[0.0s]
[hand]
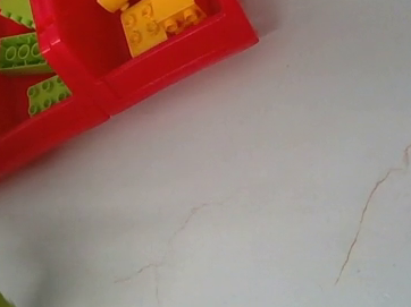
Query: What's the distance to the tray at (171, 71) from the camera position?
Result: 298 millimetres
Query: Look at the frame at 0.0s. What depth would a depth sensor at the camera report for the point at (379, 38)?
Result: 278 millimetres
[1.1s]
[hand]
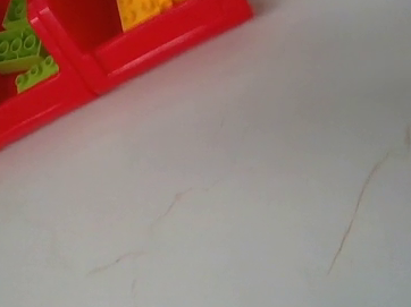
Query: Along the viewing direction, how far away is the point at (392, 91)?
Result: 248 millimetres
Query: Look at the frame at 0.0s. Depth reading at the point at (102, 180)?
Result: 352 millimetres
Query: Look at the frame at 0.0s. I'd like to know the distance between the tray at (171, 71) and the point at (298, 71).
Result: 84 millimetres
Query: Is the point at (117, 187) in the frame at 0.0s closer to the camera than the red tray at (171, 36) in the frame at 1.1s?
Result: No
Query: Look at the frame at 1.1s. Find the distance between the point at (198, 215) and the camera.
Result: 281 millimetres
